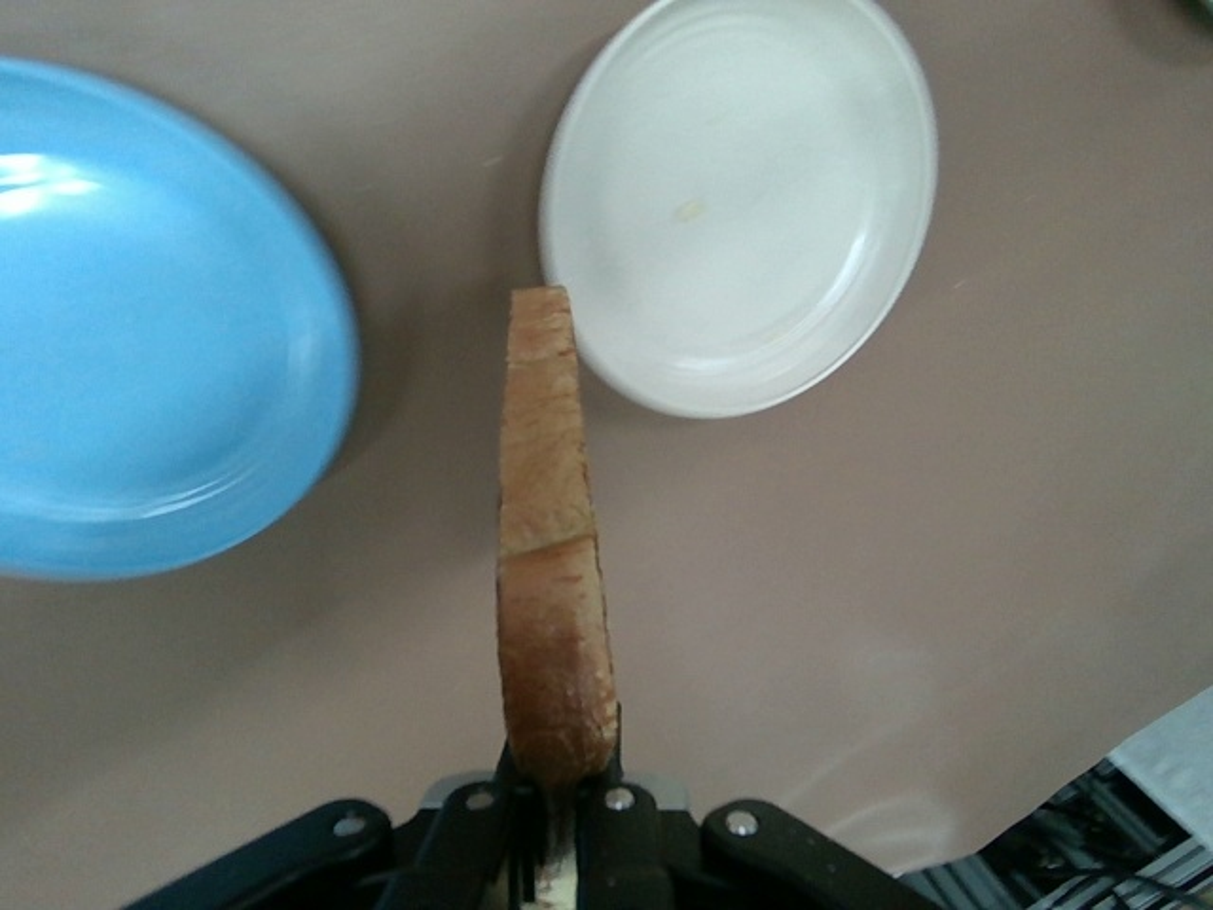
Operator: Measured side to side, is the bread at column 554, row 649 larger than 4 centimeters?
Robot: No.
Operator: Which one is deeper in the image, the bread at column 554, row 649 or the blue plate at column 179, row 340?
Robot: The blue plate.
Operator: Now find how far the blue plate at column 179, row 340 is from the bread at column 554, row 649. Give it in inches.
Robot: About 10.4 inches.
